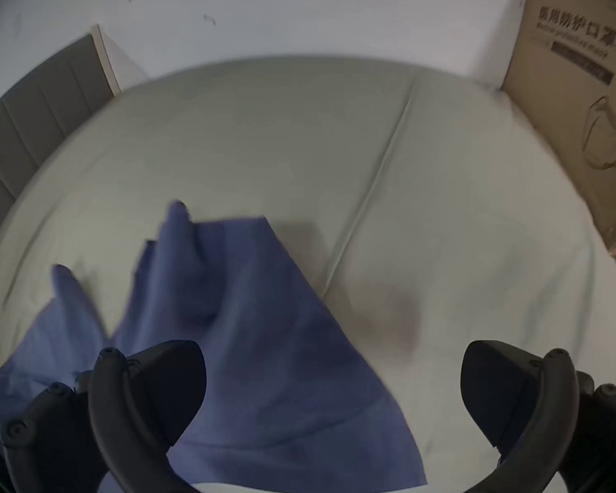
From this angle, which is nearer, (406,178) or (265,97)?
(406,178)

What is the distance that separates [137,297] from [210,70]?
702 millimetres

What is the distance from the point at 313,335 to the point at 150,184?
259mm

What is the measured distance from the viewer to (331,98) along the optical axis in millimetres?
332

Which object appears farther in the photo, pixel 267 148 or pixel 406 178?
pixel 267 148

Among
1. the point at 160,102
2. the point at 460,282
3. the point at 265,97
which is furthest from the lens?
the point at 160,102

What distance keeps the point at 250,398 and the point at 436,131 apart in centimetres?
35.9

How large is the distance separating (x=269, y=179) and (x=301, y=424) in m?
0.21

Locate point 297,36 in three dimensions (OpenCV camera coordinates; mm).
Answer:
(-45, -591, 494)

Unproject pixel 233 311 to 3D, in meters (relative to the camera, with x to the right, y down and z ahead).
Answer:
(-0.051, 0.044, 0.151)

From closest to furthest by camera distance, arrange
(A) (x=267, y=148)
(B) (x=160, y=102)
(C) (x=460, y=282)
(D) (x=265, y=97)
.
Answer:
(C) (x=460, y=282) < (A) (x=267, y=148) < (D) (x=265, y=97) < (B) (x=160, y=102)

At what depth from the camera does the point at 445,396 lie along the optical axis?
0.369 ft

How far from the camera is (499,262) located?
15.7 cm

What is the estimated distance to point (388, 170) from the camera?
0.22 meters

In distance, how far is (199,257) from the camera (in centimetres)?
16.9

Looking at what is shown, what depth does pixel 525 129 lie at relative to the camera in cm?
29.4

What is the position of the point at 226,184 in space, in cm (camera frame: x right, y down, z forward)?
(-8.5, -6.3, 23.0)

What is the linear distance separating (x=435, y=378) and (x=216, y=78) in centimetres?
69.7

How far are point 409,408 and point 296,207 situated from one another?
176 mm

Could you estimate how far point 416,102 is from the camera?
32.3cm

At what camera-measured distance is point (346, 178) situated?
0.22 meters

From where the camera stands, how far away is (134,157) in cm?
29.5

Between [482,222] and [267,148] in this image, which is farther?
[267,148]
